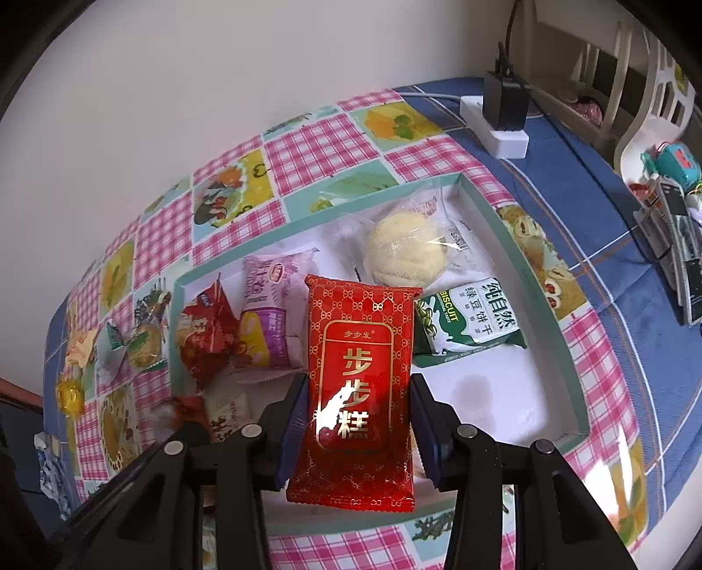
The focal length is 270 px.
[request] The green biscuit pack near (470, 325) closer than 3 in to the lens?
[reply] no
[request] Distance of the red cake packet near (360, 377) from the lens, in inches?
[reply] 4.5 in
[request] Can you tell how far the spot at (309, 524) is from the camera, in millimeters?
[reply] 145 mm
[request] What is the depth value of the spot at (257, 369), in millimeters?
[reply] 173 mm
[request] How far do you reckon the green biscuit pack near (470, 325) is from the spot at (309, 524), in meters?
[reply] 0.177 m
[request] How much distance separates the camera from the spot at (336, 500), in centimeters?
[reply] 9.6 cm
